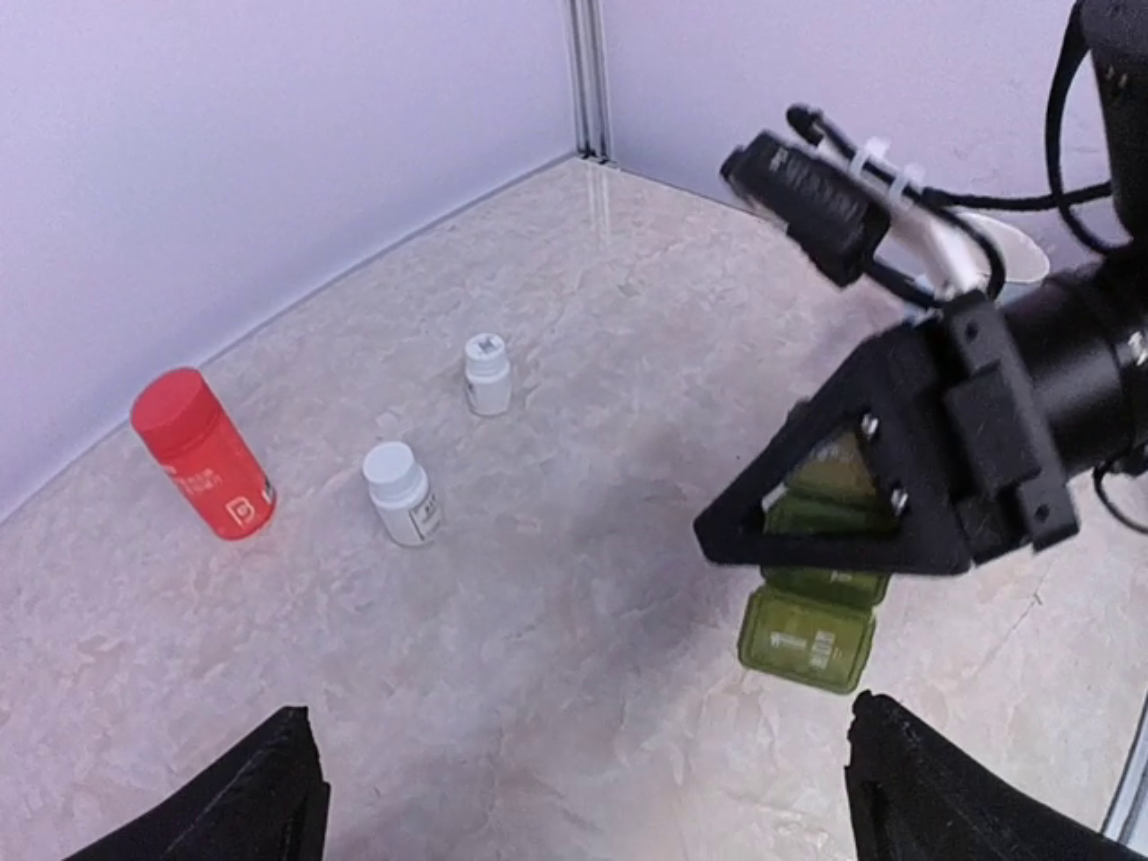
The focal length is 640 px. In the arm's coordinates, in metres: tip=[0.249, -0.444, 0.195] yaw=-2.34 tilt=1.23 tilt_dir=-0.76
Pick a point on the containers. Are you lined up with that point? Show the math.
Containers: at (811, 628)
Going straight down, the gripper lands at: (606, 858)
Gap right in the picture ≈ 0.065 m
Gap up in the picture ≈ 0.049 m
Picture right, in the arm's axes = (cos(yaw), sin(yaw)) = (cos(-2.34), sin(-2.34)) = (-0.696, -0.718)
Picture up, in the arm's axes = (-sin(yaw), cos(yaw)) = (0.718, -0.696)
Move = gap right × picture right + gap up × picture up = 0.065 × (-0.696, -0.718) + 0.049 × (0.718, -0.696) = (-0.010, -0.081) m
Goal = tip + move = (0.249, -0.444) + (-0.010, -0.081) = (0.239, -0.525) m
Distance to move = √((-0.010)² + (-0.081)²) = 0.082 m
Lined up (within 0.02 m)? 0.082 ≥ 0.02, so no
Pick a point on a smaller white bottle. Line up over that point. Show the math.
Smaller white bottle: at (488, 373)
Going straight down, the gripper lands at: (606, 858)
Gap right in the picture ≈ -0.062 m
Gap up in the picture ≈ 0.274 m
Picture right, in the arm's axes = (cos(yaw), sin(yaw)) = (cos(-2.34), sin(-2.34)) = (-0.696, -0.718)
Picture up, in the arm's axes = (-sin(yaw), cos(yaw)) = (0.718, -0.696)
Move = gap right × picture right + gap up × picture up = -0.062 × (-0.696, -0.718) + 0.274 × (0.718, -0.696) = (0.240, -0.146) m
Goal = tip + move = (0.249, -0.444) + (0.240, -0.146) = (0.489, -0.590) m
Distance to move = √(0.240² + (-0.146)²) = 0.281 m
Lined up before the move (within 0.02 m)? 0.281 ≥ 0.02, so no
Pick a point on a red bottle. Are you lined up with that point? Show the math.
Red bottle: at (201, 454)
Going straight down, the gripper lands at: (606, 858)
Gap right in the picture ≈ -0.218 m
Gap up in the picture ≈ 0.185 m
Picture right, in the arm's axes = (cos(yaw), sin(yaw)) = (cos(-2.34), sin(-2.34)) = (-0.696, -0.718)
Picture up, in the arm's axes = (-sin(yaw), cos(yaw)) = (0.718, -0.696)
Move = gap right × picture right + gap up × picture up = -0.218 × (-0.696, -0.718) + 0.185 × (0.718, -0.696) = (0.285, 0.028) m
Goal = tip + move = (0.249, -0.444) + (0.285, 0.028) = (0.534, -0.416) m
Distance to move = √(0.285² + 0.028²) = 0.286 m
Lined up (within 0.02 m)? 0.286 ≥ 0.02, so no
